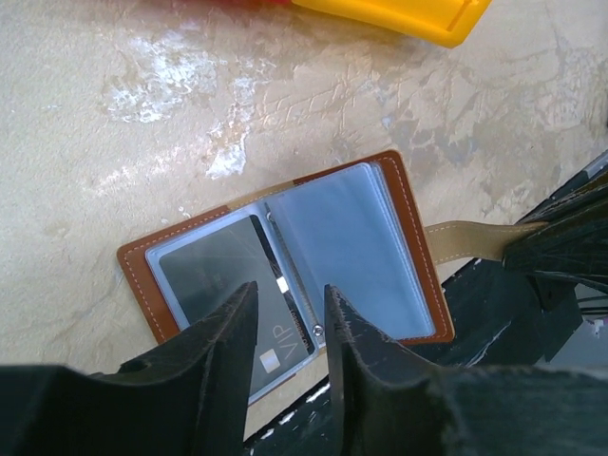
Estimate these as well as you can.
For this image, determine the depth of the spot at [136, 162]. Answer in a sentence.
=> The spot at [136, 162] appears at a camera distance of 0.175 metres.
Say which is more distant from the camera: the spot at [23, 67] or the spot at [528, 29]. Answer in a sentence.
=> When the spot at [23, 67] and the spot at [528, 29] are compared by camera distance, the farther is the spot at [528, 29].
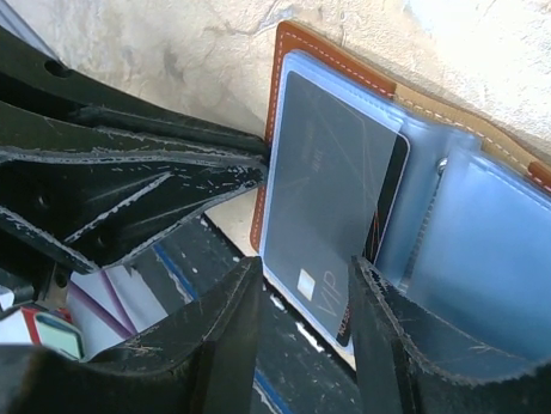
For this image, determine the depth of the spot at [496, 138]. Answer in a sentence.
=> The spot at [496, 138] appears at a camera distance of 0.113 metres.
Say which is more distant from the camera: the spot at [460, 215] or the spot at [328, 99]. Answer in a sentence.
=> When the spot at [460, 215] and the spot at [328, 99] are compared by camera distance, the farther is the spot at [328, 99].
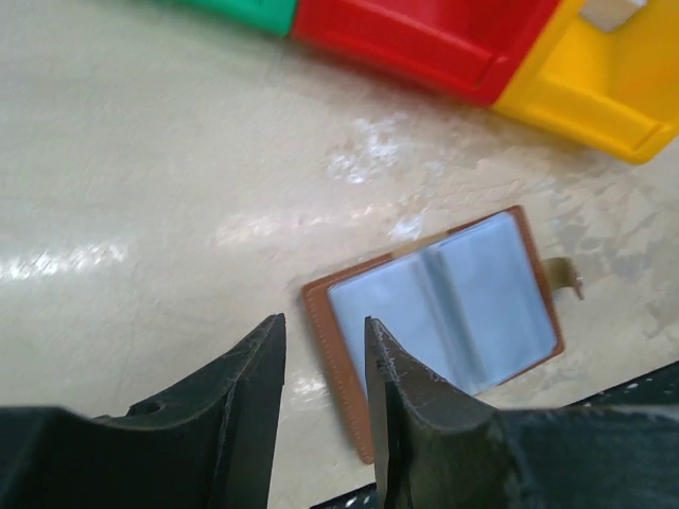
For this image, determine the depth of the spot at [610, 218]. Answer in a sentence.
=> The spot at [610, 218] appears at a camera distance of 0.296 metres.
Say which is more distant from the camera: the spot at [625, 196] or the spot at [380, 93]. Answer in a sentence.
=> When the spot at [625, 196] and the spot at [380, 93] are compared by camera distance, the farther is the spot at [625, 196].
